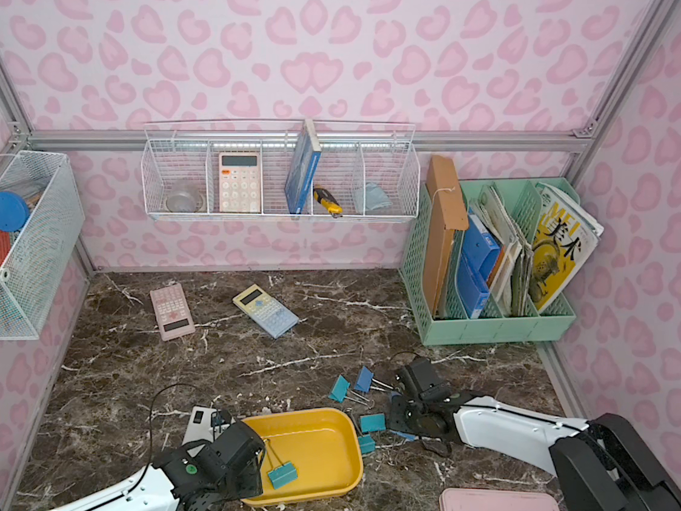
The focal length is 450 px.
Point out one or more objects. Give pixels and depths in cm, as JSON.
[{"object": "blue yellow calculator", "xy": [273, 316], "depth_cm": 111.0}, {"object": "blue folder", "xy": [480, 250], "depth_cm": 97.9}, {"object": "yellow black toy", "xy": [322, 196], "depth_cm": 97.6}, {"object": "clear glass bowl", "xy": [180, 203], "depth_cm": 98.4}, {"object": "white calculator in shelf", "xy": [238, 174], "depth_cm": 95.5}, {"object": "brown clipboard folder", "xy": [448, 215], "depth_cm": 85.1}]
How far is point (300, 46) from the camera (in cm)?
85.4
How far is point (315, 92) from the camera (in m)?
0.921
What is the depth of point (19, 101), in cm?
90.8
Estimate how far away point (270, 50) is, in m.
0.858
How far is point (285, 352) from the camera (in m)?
1.062
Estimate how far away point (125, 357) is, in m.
1.057
